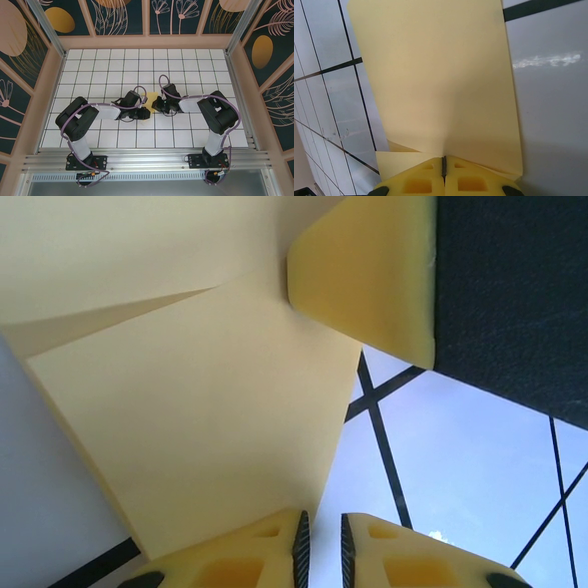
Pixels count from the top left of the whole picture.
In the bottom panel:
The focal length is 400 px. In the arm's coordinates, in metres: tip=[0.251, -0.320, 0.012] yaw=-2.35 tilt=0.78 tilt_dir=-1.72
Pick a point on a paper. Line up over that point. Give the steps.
Paper: pixel (201, 404)
Going straight down, the gripper lands at: (309, 522)
Offset right in the image ≈ -0.028 m
Offset up in the image ≈ 0.031 m
Image right, in the arm's axes = (cos(yaw), sin(yaw)) = (cos(-2.35), sin(-2.35)) = (-0.703, -0.711)
Image up, in the arm's axes = (-sin(yaw), cos(yaw)) = (0.711, -0.703)
Move = offset right · image right + offset up · image up = -0.028 · (-0.703, -0.711) + 0.031 · (0.711, -0.703) = (0.042, -0.002) m
Goal = tip + move = (0.251, -0.320) + (0.042, -0.002) = (0.293, -0.322) m
Distance to move = √(0.042² + (-0.002)²) = 0.042 m
Lined up before moving (within 0.02 m)? 0.042 ≥ 0.02, so no
